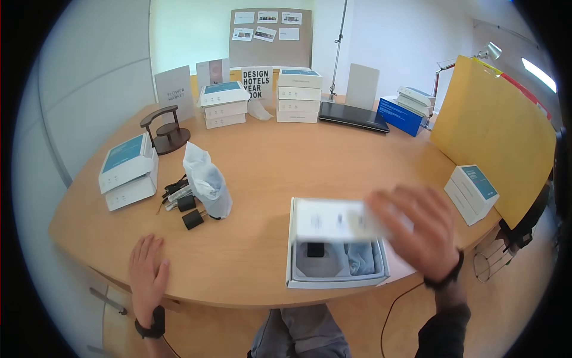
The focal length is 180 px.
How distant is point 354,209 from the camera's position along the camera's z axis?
187 millimetres

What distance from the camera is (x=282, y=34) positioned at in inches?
78.60

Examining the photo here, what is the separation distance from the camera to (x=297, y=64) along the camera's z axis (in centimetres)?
223.5

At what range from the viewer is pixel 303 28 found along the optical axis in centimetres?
193.2

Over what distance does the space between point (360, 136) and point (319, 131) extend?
0.564ft

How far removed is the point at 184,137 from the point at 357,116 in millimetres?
942

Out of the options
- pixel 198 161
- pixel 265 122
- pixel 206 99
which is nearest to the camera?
pixel 198 161

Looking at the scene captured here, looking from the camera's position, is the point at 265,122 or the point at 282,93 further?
the point at 265,122

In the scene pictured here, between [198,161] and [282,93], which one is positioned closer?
[198,161]

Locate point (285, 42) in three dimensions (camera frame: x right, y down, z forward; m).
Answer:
(-0.070, -1.859, 2.079)

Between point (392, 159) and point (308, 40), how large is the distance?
2.323 m

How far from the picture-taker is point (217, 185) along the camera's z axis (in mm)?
322

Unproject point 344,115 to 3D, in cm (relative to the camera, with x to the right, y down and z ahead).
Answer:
(33.9, -36.9, 106.3)

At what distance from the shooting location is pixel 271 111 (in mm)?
885

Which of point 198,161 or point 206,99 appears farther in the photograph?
point 206,99

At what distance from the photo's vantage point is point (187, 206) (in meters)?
0.373

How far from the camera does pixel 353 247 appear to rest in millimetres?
289

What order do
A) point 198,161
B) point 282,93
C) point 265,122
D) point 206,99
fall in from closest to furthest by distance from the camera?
1. point 198,161
2. point 206,99
3. point 282,93
4. point 265,122

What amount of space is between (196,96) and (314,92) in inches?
22.38

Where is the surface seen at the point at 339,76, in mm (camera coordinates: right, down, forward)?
(817, -1625, 2641)

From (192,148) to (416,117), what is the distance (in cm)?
94.7

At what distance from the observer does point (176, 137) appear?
636mm

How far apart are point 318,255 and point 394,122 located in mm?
847
